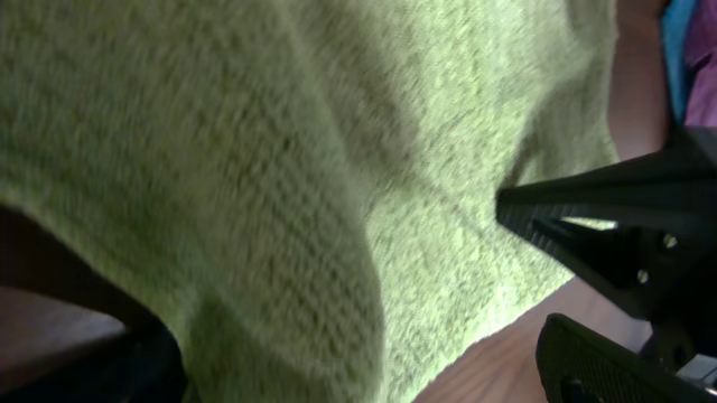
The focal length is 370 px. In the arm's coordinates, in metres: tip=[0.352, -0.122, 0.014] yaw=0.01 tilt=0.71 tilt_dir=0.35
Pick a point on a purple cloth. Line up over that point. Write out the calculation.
Purple cloth: at (698, 55)
Where the gripper would land: (345, 322)
Gap right in the image: about 0.366 m
Gap up in the image: about 0.105 m
Image right, in the arm's axes = (cos(yaw), sin(yaw)) = (cos(0.01), sin(0.01)) = (1.000, 0.010)
Image up, in the arm's axes = (-sin(yaw), cos(yaw)) = (-0.010, 1.000)
Move = gap right * image right + gap up * image up = 0.366 * (1.000, 0.010) + 0.105 * (-0.010, 1.000) = (0.365, 0.109) m
Target = tip + move = (0.352, -0.122) + (0.365, 0.109) = (0.717, -0.013) m
Distance to move = sqrt(0.365^2 + 0.109^2) = 0.381 m
Lined up already (within 0.02 m)? 0.381 >= 0.02, so no
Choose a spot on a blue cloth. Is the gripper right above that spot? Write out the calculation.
Blue cloth: at (670, 29)
Where the gripper would land: (345, 322)
Gap right in the image: about 0.325 m
Gap up in the image: about 0.122 m
Image right, in the arm's axes = (cos(yaw), sin(yaw)) = (cos(0.01), sin(0.01)) = (1.000, 0.010)
Image up, in the arm's axes = (-sin(yaw), cos(yaw)) = (-0.010, 1.000)
Move = gap right * image right + gap up * image up = 0.325 * (1.000, 0.010) + 0.122 * (-0.010, 1.000) = (0.324, 0.125) m
Target = tip + move = (0.352, -0.122) + (0.324, 0.125) = (0.676, 0.003) m
Distance to move = sqrt(0.324^2 + 0.125^2) = 0.347 m
Lined up (within 0.02 m)? 0.347 >= 0.02, so no
